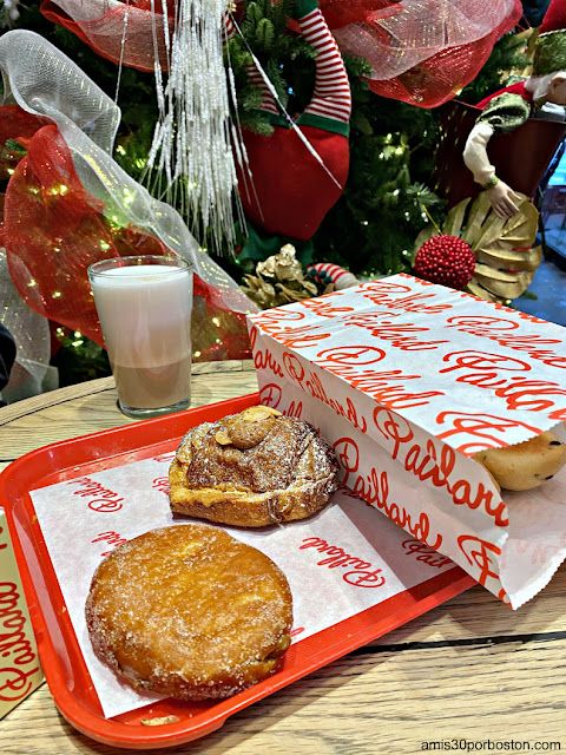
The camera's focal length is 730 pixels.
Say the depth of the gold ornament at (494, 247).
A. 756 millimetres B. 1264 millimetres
B. 1264 millimetres
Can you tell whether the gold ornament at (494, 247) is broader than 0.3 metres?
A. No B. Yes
A. No
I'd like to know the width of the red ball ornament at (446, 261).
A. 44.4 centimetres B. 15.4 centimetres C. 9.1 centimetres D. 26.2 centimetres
C. 9.1 centimetres
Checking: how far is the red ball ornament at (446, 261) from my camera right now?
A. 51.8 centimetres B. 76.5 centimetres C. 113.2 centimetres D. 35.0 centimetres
C. 113.2 centimetres
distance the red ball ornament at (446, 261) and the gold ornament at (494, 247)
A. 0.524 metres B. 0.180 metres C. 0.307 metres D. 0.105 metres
B. 0.180 metres
